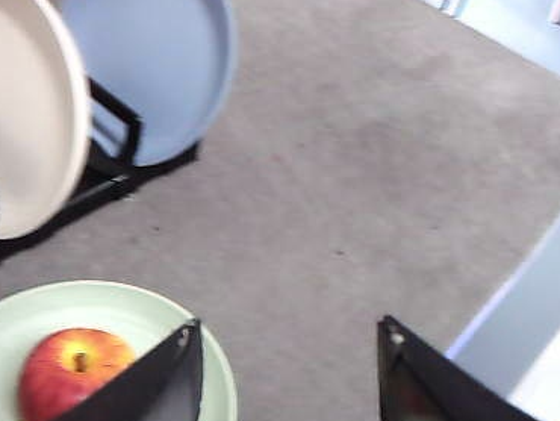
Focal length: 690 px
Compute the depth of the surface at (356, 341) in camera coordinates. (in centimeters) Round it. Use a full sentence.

From where the picture was taken, the surface at (356, 341) is about 55 cm away.

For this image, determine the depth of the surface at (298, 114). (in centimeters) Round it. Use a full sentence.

From the lens, the surface at (298, 114) is about 75 cm away.

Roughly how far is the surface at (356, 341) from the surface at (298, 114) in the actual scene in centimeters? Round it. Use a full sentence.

The distance from the surface at (356, 341) to the surface at (298, 114) is 29 cm.

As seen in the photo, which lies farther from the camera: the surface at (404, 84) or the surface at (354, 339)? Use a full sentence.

In terms of distance to the camera, between the surface at (404, 84) and the surface at (354, 339) the larger belongs to the surface at (404, 84).

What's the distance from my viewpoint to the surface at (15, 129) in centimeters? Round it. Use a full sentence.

The distance between the lens and the surface at (15, 129) is 53 cm.

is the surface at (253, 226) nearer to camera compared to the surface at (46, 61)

No

